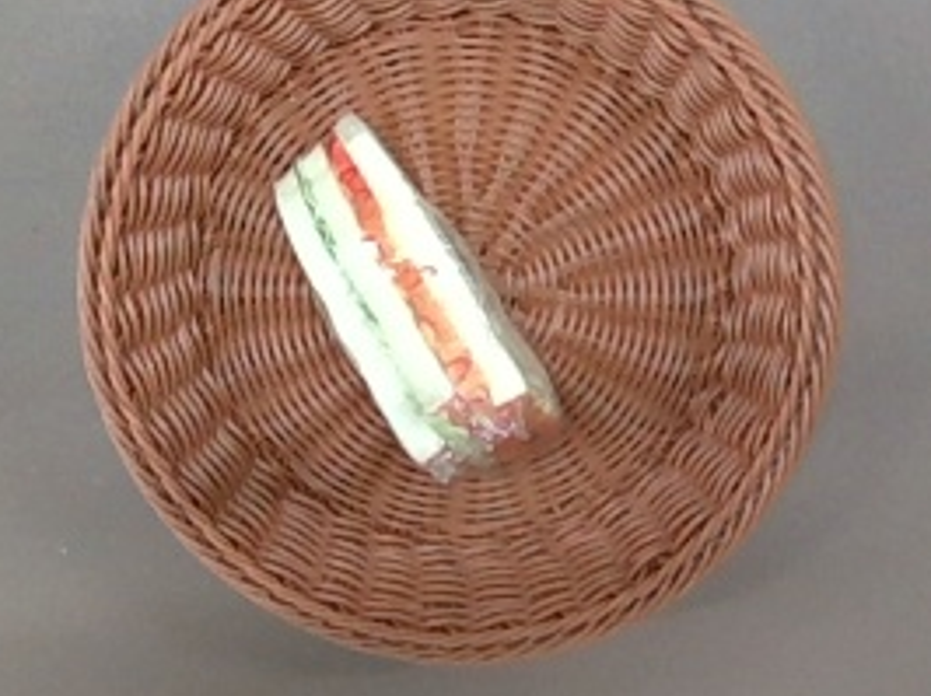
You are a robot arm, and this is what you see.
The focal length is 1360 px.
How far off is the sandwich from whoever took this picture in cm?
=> 46.1 cm
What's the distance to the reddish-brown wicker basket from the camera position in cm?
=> 54.3 cm
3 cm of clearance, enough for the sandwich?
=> No
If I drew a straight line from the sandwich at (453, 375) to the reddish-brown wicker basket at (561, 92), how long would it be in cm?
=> 14.9 cm
